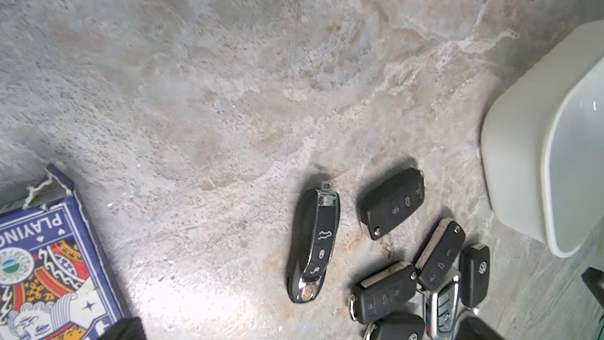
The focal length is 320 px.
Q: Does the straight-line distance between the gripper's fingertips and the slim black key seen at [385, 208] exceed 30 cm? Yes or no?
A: no
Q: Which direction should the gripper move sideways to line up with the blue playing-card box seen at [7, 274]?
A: left
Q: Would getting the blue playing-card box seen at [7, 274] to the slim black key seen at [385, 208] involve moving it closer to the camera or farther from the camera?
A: farther
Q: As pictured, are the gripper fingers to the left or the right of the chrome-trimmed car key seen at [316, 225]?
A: left
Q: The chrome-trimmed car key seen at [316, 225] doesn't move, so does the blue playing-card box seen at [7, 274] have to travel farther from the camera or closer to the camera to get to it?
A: farther
